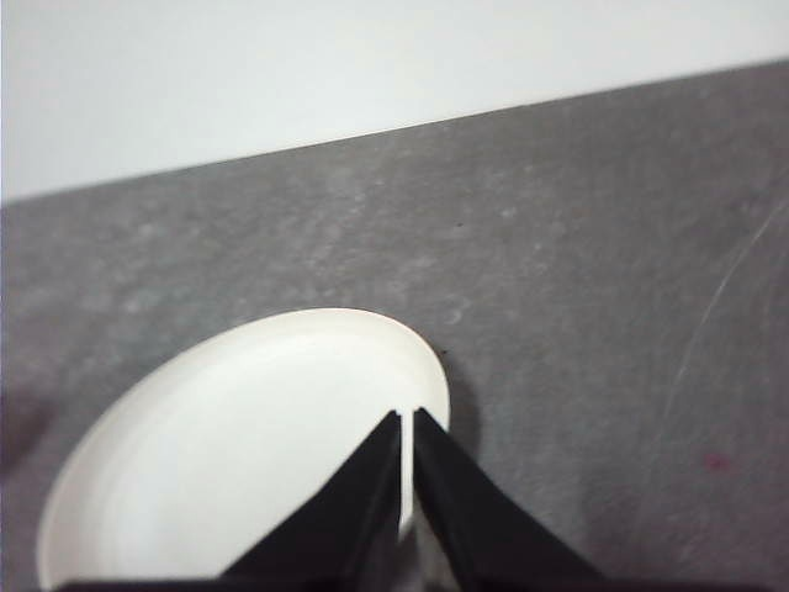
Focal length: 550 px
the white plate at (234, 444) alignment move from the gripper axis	4 inches left, 5 inches down
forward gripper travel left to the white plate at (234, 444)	6 inches
